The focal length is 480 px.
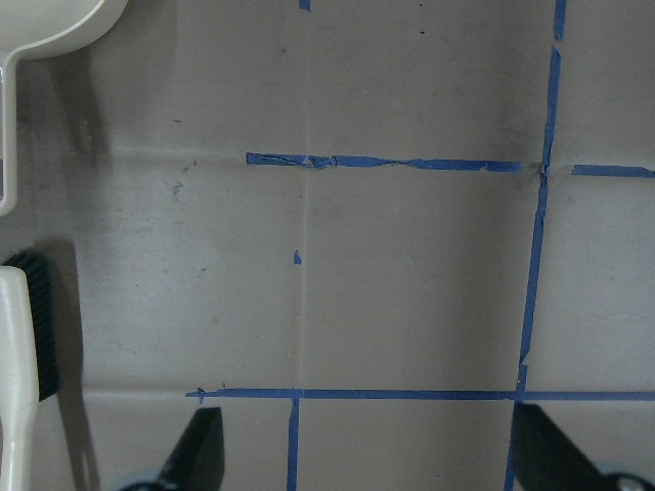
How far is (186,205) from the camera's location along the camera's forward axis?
0.456 meters

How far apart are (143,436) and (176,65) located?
14.64 inches

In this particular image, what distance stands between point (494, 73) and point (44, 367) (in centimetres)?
51.2

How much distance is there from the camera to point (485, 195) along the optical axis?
1.524 ft

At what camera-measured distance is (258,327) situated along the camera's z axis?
1.572ft

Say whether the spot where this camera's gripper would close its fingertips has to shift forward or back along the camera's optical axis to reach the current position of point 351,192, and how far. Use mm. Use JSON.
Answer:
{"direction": "forward", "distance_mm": 299}

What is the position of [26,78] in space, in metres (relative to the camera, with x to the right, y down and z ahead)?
(-0.277, -0.153, 0.432)

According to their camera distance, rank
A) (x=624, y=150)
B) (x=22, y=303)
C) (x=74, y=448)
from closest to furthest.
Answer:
(x=22, y=303), (x=624, y=150), (x=74, y=448)

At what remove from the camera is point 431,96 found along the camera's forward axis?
44.5 centimetres

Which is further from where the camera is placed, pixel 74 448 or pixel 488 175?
pixel 74 448

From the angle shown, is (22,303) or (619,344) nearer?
(22,303)

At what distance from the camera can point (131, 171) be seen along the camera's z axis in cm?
44.8

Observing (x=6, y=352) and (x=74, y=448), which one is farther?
(x=74, y=448)

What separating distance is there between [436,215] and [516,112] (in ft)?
0.399

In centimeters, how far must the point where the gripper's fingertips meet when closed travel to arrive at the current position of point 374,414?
36.3

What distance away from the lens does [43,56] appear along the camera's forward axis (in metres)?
0.404

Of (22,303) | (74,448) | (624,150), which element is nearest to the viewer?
(22,303)

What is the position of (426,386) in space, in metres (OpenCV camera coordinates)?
(0.101, 0.147, 0.498)

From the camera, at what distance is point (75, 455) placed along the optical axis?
496 millimetres

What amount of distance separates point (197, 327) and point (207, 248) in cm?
8.2

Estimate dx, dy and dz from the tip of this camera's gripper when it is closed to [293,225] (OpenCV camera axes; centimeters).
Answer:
(-4.7, -7.7, 30.3)

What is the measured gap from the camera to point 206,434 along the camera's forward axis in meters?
0.128

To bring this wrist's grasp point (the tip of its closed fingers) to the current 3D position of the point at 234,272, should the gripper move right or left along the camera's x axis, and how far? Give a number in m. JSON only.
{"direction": "left", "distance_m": 0.105}

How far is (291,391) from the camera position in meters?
0.492

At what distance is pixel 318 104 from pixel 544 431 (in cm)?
37.2

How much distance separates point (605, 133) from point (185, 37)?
1.330ft

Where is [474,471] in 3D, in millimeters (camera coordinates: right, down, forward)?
(157, 246, 517)
